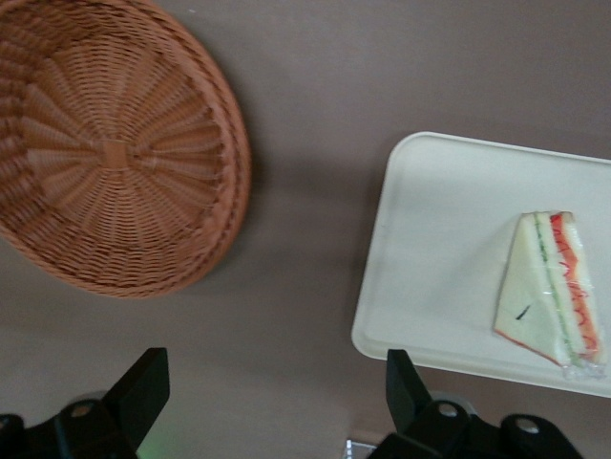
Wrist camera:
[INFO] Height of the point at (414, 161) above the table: 0.0 cm.
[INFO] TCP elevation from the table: 24.7 cm.
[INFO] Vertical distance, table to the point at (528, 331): 3.3 cm.
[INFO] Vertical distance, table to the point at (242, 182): 5.6 cm.
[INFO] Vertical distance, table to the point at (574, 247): 2.8 cm.
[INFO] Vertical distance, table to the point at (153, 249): 1.7 cm.
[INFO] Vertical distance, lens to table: 38.0 cm.
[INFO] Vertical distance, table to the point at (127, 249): 1.7 cm.
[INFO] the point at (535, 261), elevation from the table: 2.1 cm.
